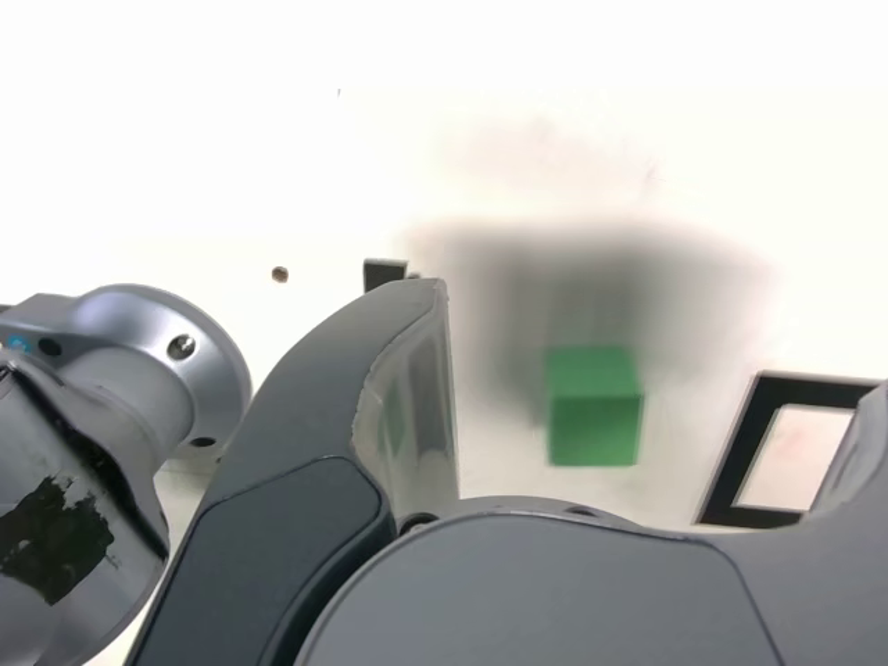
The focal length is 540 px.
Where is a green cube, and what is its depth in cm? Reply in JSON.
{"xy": [597, 398], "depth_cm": 22.8}
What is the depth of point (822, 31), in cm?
19.0
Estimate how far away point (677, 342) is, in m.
0.26
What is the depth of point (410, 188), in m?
0.23
